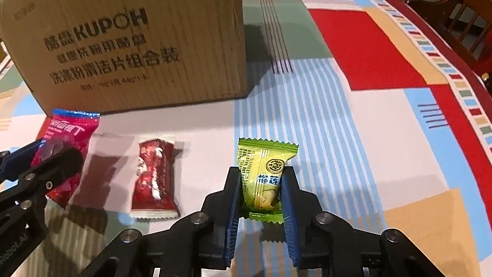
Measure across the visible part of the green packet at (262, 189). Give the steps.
Physical size ≈ 4.0 cm
Edge pixels: (258, 220), (269, 140)
Size in the image = √((269 - 258)² + (220 - 140)²) = 81 px
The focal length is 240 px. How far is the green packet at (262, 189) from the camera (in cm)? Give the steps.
Distance = focal length · physical size / size in the image = 240 · 4.0 / 81 = 11.9 cm
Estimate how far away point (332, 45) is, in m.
0.260
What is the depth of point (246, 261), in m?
0.118
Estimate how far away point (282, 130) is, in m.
0.181
